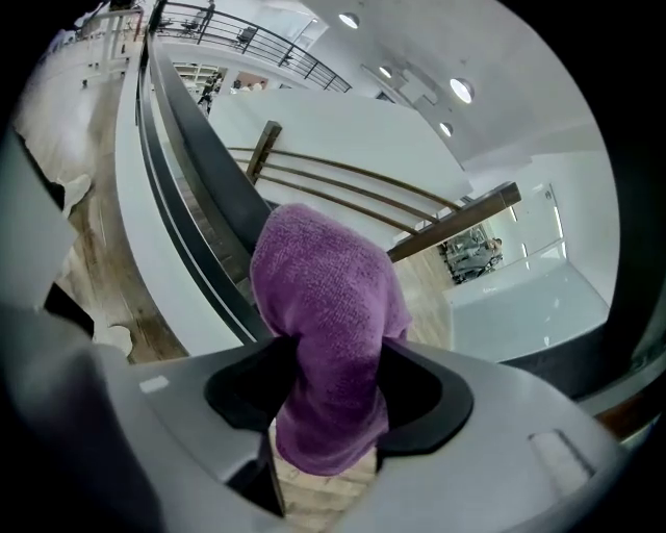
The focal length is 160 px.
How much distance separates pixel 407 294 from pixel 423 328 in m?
0.434

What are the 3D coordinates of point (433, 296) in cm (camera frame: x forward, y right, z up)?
(203.6, 142.3, -51.9)

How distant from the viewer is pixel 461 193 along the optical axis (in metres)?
0.999

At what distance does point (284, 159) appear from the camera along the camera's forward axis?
162.1cm

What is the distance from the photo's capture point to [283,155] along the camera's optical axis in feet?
5.244

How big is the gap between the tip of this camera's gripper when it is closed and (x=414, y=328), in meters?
1.574

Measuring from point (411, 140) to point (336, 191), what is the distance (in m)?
0.826

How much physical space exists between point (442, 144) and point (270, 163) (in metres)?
1.903

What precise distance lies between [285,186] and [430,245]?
1.717 meters

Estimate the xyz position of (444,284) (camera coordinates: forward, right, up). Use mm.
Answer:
(2730, 2171, -482)

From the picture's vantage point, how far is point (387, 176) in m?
1.226

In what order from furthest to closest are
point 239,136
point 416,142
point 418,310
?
point 239,136 → point 418,310 → point 416,142

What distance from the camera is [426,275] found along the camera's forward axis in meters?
2.105

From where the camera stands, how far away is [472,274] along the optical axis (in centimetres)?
319.5

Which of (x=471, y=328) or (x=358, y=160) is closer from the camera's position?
(x=358, y=160)

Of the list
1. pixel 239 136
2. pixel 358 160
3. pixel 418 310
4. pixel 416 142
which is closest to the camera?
pixel 416 142

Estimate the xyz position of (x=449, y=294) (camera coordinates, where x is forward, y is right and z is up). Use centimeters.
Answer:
(236.8, 198.8, -58.9)

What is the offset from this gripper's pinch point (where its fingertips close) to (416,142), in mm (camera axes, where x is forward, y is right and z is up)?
(891, 659, 1005)

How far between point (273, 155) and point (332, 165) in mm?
893

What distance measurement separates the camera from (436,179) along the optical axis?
41.51 inches

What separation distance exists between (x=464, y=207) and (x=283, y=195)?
191.3 centimetres

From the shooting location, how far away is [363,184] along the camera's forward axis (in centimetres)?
134.8

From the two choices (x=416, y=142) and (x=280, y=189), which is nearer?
(x=416, y=142)

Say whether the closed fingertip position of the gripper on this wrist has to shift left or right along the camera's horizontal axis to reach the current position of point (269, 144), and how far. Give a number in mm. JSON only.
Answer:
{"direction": "left", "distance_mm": 820}

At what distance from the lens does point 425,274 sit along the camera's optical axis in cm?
209.1

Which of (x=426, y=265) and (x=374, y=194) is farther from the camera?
(x=426, y=265)

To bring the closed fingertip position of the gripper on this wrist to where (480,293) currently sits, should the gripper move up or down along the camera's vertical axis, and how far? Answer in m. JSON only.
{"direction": "down", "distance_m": 0.495}
